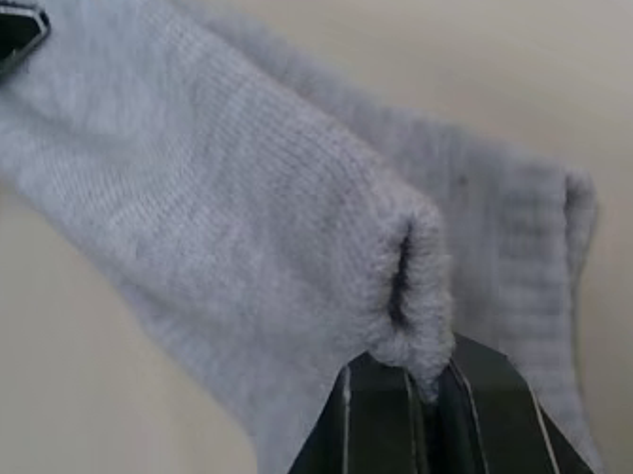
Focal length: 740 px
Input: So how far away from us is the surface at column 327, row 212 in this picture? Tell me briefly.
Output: Somewhere near 0.097m.
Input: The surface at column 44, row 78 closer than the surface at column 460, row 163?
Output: no
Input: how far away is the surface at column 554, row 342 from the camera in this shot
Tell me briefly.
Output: It's about 0.120m away.
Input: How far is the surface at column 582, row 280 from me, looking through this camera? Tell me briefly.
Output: It's about 0.126m away.
